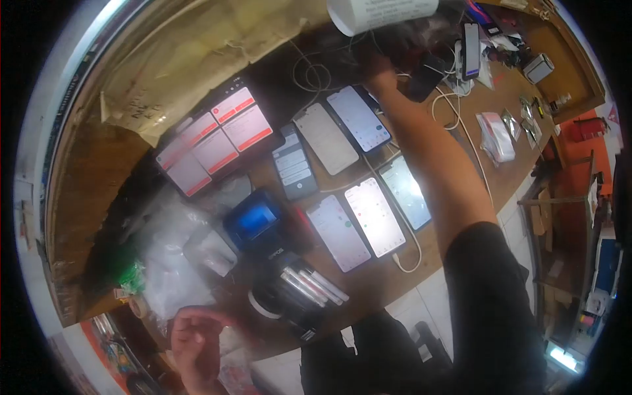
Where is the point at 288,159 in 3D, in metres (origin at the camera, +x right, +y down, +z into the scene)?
(-0.072, -0.082, 0.418)

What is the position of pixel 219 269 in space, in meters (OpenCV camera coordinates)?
(-0.243, 0.168, 0.414)

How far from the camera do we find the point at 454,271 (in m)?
0.173

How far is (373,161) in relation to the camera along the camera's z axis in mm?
414

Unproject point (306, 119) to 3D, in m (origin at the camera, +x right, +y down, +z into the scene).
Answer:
(-0.034, -0.174, 0.422)

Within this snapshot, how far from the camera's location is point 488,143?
40.1cm

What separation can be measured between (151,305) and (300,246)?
2.162 feet

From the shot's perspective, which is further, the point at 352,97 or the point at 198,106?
the point at 352,97

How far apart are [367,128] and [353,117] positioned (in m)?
0.041

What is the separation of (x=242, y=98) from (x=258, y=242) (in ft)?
0.964

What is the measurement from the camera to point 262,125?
0.331 m

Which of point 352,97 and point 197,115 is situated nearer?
point 197,115

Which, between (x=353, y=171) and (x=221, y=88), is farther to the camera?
(x=353, y=171)

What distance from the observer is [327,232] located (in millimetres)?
413

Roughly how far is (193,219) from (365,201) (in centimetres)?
35.6

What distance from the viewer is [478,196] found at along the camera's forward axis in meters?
0.173

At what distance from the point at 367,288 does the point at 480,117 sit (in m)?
0.551

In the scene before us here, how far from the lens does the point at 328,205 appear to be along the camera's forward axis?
41.4 cm

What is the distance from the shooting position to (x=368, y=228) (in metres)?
0.410

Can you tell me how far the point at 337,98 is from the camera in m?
0.419

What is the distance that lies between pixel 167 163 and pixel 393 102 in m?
0.433
